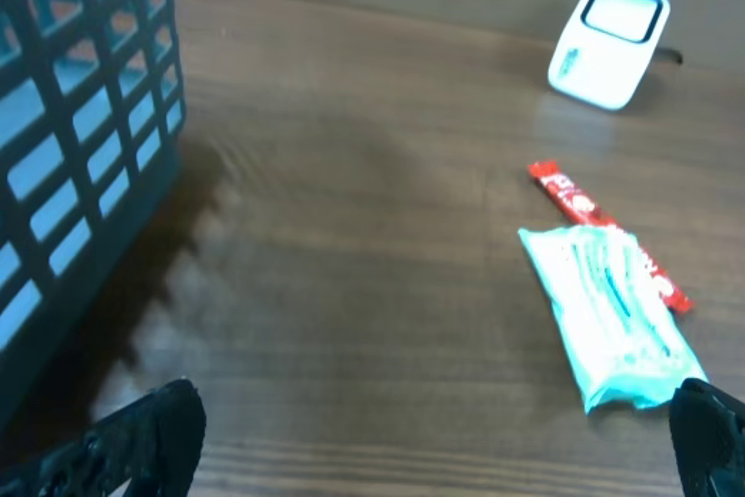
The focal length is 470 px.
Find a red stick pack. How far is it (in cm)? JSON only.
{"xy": [573, 201], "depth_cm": 35.3}
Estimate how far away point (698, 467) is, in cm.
8.6
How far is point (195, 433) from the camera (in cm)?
9.3
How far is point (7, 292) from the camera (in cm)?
17.3
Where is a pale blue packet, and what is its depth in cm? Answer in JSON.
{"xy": [633, 361], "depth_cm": 24.5}
